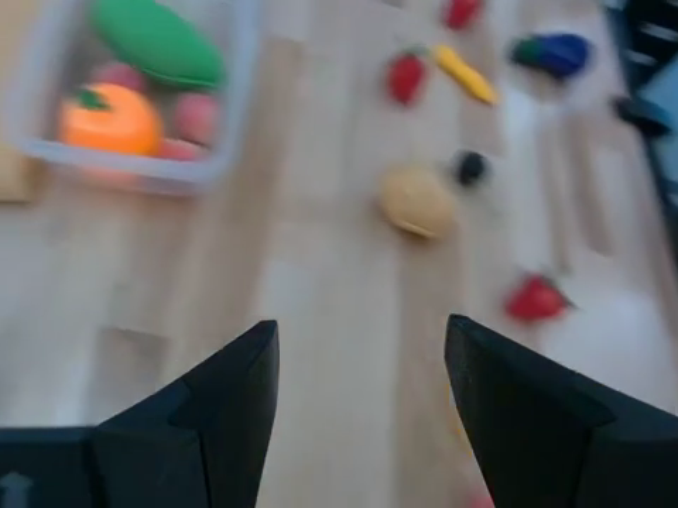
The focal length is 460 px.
Operator question: how far should I jog the arm left/right and up/down to center on the container at x=67, y=50 (cm)? left 16.7; up 8.1
